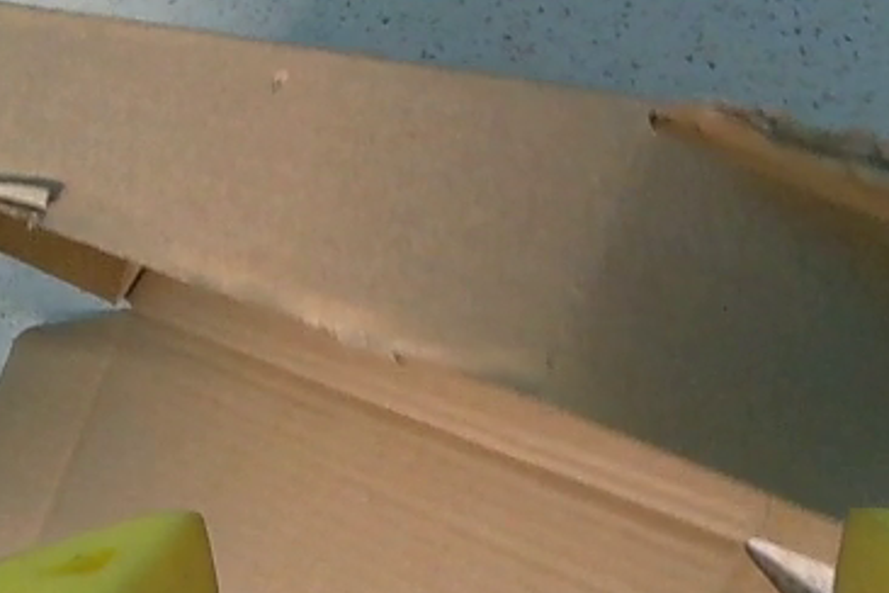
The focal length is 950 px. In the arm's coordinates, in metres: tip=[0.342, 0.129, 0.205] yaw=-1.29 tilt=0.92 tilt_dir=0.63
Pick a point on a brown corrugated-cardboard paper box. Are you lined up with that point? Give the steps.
Brown corrugated-cardboard paper box: pixel (482, 353)
Going straight down, the gripper lands at: (818, 580)
Error right in the image ≈ -0.021 m
Error up in the image ≈ 0.030 m
Image right, in the arm's axes = (cos(yaw), sin(yaw)) = (cos(-1.29), sin(-1.29)) = (0.277, -0.961)
Image up, in the arm's axes = (-sin(yaw), cos(yaw)) = (0.961, 0.277)
Move = error right * image right + error up * image up = -0.021 * (0.277, -0.961) + 0.030 * (0.961, 0.277) = (0.023, 0.028) m
Goal = tip + move = (0.342, 0.129) + (0.023, 0.028) = (0.365, 0.157) m
Distance to move = sqrt(0.023^2 + 0.028^2) = 0.036 m
Lined up (within 0.02 m)? 0.036 >= 0.02, so no
